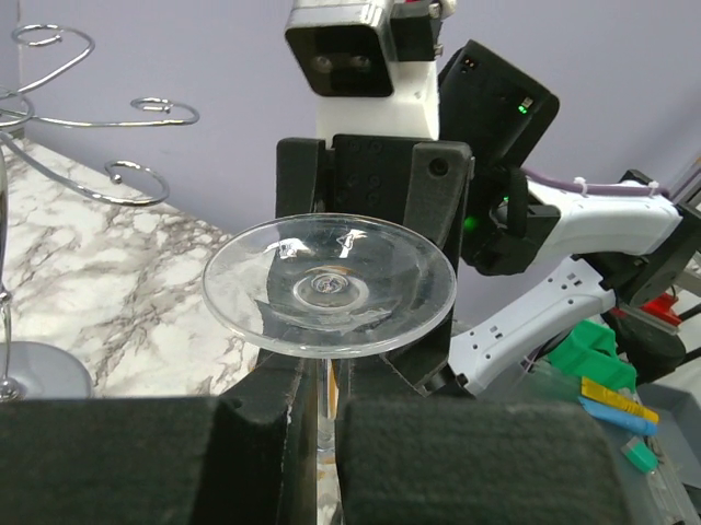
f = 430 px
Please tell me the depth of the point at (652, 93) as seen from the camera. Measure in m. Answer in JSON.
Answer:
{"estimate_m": 0.591}
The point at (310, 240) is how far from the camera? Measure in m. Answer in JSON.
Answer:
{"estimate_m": 0.140}
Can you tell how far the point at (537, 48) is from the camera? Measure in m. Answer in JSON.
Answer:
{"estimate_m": 0.581}
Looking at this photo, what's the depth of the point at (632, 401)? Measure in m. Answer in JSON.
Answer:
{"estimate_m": 0.827}
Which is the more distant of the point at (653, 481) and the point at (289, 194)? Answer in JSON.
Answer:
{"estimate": "point at (653, 481)"}
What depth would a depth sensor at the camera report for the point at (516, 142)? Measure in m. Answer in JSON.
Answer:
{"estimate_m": 0.255}
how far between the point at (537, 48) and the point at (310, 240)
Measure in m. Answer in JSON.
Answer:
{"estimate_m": 0.591}
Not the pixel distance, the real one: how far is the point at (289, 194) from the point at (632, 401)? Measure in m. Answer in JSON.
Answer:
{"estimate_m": 0.905}
